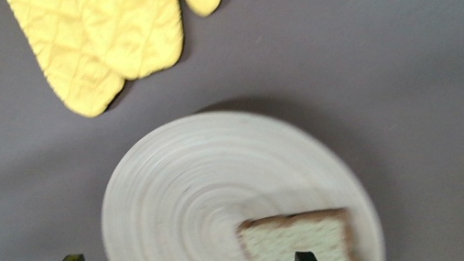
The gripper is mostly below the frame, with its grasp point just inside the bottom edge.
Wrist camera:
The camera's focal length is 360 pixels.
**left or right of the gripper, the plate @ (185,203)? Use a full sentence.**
To grasp the plate @ (185,203), the jaws have to slide left.

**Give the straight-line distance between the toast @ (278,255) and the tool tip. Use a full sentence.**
Measured at the fingertips, my distance to the toast @ (278,255) is 0.221 metres.

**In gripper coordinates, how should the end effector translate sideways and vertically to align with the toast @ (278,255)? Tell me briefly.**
The gripper should go 0.078 metres right and 0.090 metres down.

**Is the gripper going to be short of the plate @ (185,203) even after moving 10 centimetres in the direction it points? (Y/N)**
Y.

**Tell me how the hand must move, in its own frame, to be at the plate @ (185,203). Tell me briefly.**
Go 0.020 metres left, 0.049 metres down and 0.230 metres forward.

